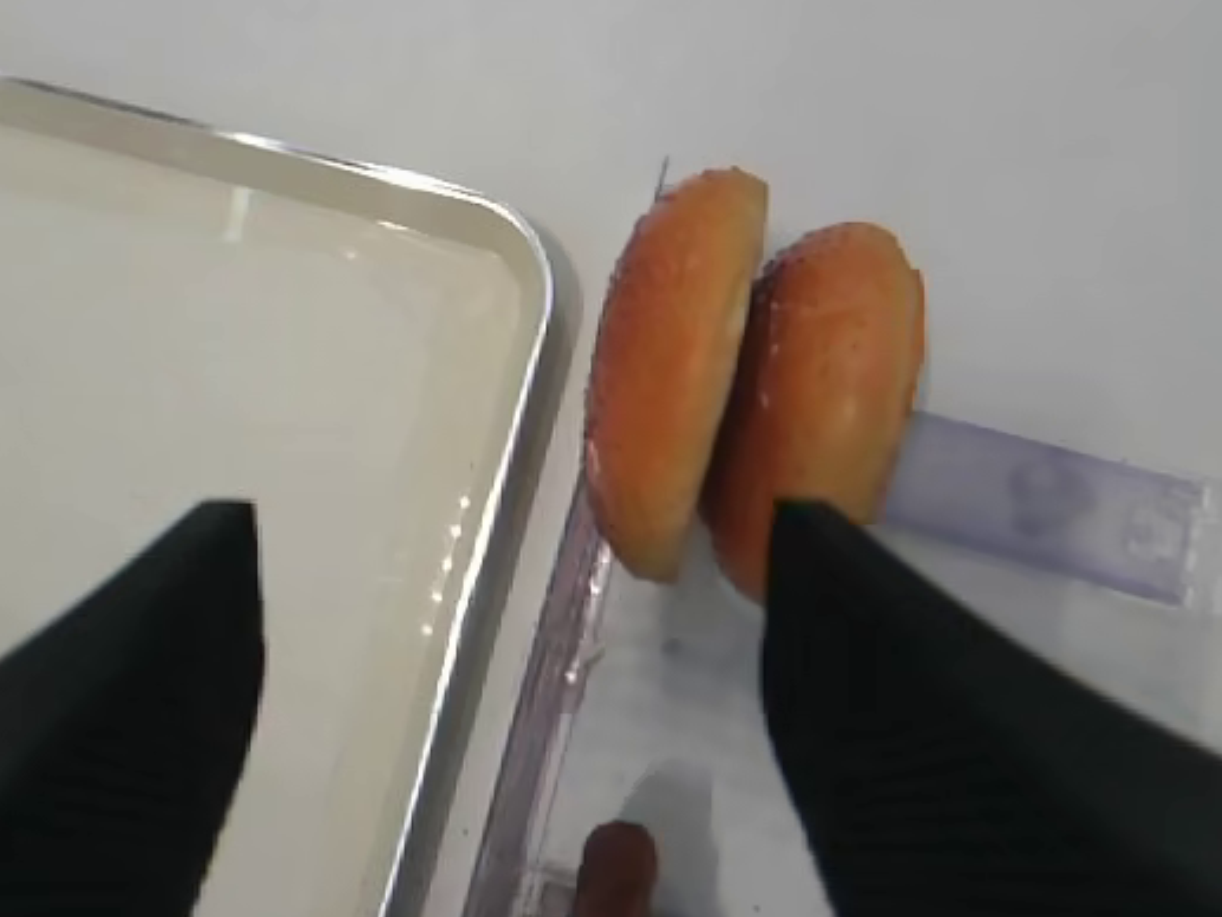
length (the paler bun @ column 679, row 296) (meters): 0.084
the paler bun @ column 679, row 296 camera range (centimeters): 22.5
